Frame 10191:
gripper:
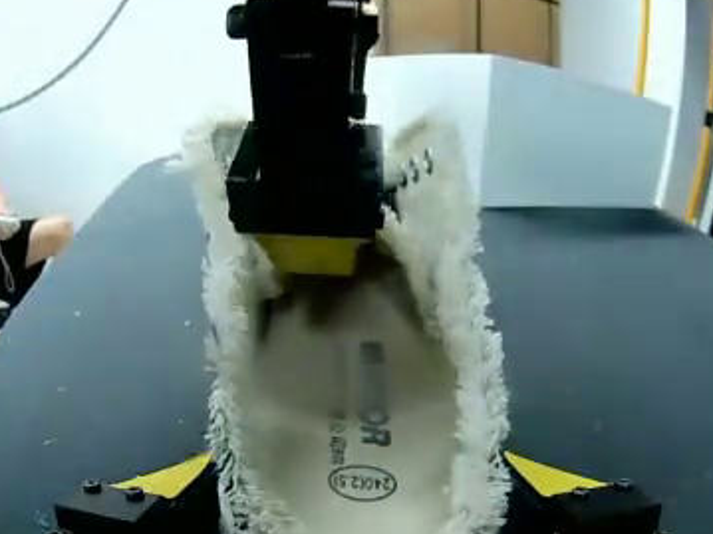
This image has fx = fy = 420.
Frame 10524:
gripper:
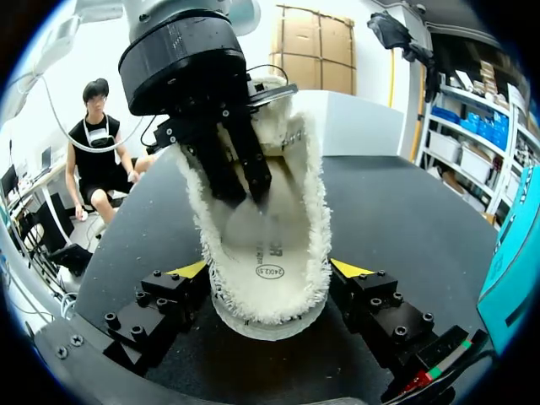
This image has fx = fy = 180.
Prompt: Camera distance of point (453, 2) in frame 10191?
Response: around 125.2 cm

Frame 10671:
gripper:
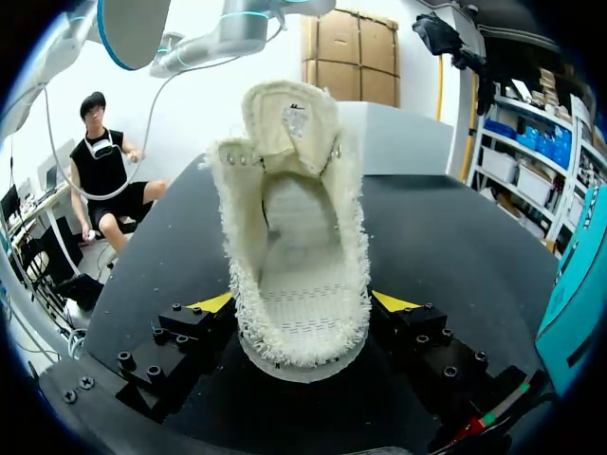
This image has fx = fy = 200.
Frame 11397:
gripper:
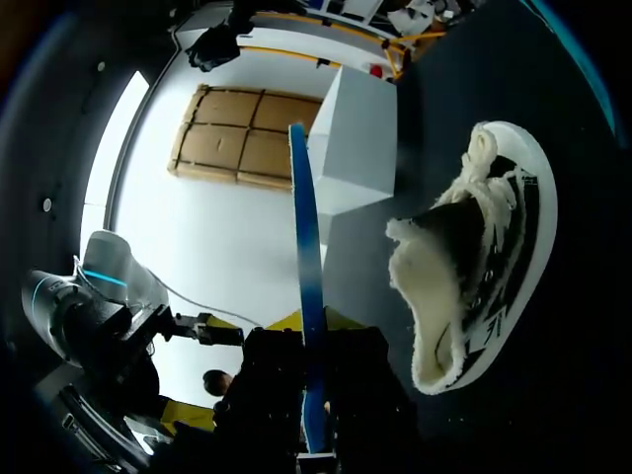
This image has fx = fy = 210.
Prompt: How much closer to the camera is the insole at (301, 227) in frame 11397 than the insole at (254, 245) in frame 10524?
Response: 3.6 cm

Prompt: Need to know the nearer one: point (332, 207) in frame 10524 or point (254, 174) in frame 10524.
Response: point (254, 174) in frame 10524

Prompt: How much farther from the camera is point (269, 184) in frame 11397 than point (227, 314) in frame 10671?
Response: 129.2 cm

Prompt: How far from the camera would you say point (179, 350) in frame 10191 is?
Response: around 18.0 cm

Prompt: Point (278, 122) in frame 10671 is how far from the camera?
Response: around 15.2 cm

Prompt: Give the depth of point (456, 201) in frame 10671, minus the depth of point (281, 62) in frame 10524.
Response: -79.0 cm

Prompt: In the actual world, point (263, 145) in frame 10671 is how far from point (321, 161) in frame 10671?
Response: around 5.0 cm

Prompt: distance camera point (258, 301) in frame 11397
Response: around 149.9 cm

